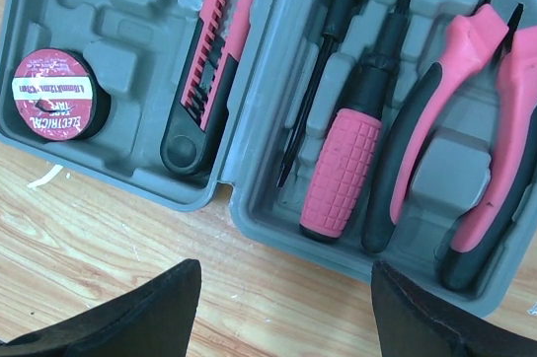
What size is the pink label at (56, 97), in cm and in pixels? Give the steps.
Actual size ≈ 4.4 cm
Edge pixels: (37, 49), (73, 139)
Size in the image = sqrt((73 - 37)^2 + (139 - 49)^2) = 97 px
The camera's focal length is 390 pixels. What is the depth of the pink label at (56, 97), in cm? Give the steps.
Distance from the camera = focal length * actual size / size in the image = 390 * 4.4 / 97 = 17.7 cm
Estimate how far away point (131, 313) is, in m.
0.093
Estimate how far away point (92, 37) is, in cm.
18.3
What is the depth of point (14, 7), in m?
0.177
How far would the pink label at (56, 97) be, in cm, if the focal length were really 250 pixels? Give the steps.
Distance from the camera = focal length * actual size / size in the image = 250 * 4.4 / 97 = 11.3 cm
